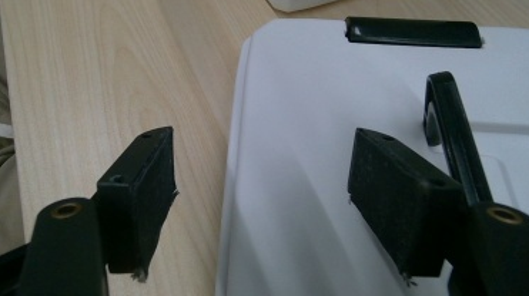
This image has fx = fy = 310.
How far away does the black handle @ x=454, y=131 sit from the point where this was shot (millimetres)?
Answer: I'd say 85 millimetres.
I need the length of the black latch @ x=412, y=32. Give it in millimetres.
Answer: Maybe 68 millimetres.
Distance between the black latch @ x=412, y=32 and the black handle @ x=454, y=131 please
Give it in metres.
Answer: Close to 0.097 metres.
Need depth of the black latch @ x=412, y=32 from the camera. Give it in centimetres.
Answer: Estimated at 16.0 centimetres.
